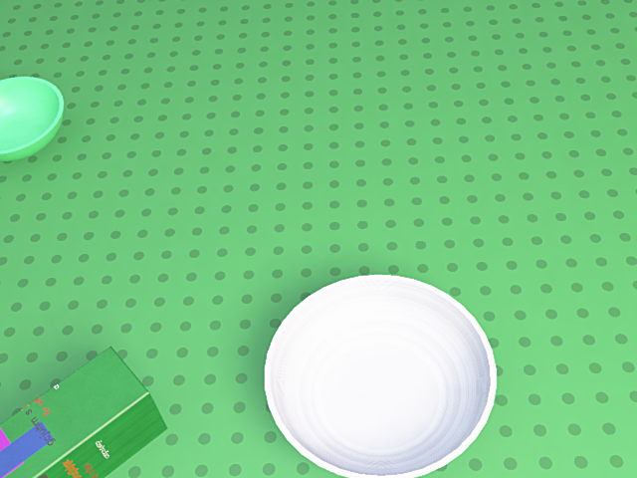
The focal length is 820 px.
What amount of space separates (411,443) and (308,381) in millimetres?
68

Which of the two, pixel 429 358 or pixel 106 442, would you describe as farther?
pixel 429 358

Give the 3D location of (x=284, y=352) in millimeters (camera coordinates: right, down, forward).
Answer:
(-19, 64, 463)

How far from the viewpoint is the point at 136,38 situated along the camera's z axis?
2.247ft

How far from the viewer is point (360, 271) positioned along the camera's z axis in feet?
1.72

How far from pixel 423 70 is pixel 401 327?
240 millimetres

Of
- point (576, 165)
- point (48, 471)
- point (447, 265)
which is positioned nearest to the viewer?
point (48, 471)

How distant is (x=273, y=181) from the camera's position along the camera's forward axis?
57.6 centimetres

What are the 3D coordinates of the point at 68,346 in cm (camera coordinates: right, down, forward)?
(-15.5, 6.6, 50.5)

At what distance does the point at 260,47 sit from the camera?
2.187 ft

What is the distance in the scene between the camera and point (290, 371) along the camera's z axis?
46.4 cm

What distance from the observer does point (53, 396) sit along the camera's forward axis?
43.2cm

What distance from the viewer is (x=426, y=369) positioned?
1.551 feet

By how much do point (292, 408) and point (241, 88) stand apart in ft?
0.94

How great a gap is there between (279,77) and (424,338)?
26.4 cm

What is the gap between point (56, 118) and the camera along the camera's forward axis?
0.59m

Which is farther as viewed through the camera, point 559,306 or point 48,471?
point 559,306
